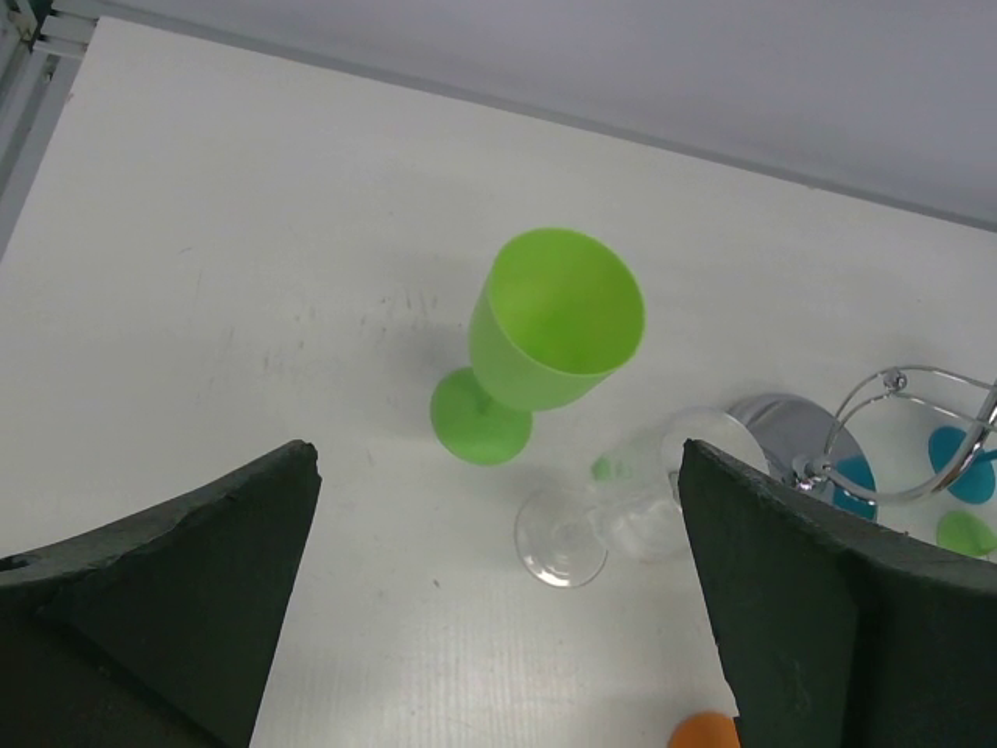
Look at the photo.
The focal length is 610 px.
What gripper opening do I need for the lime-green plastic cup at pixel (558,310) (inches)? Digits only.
2.9
